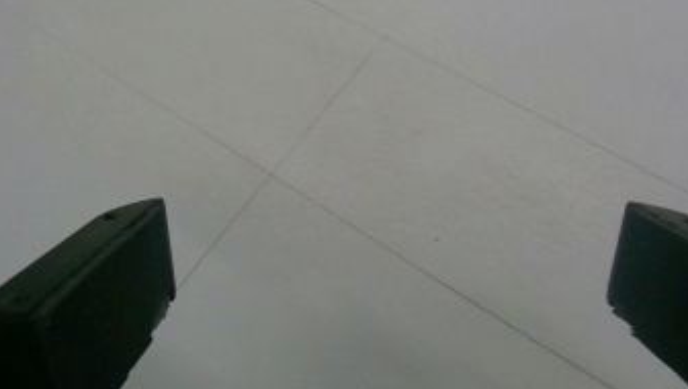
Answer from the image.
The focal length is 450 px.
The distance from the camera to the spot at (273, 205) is 7.4 in.
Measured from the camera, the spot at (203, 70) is 8.5 in away.
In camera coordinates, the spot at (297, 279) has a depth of 6.9 in.
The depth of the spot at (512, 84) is 8.3 in.
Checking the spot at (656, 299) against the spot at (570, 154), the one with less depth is the spot at (656, 299).
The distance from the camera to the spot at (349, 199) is 7.4 in.
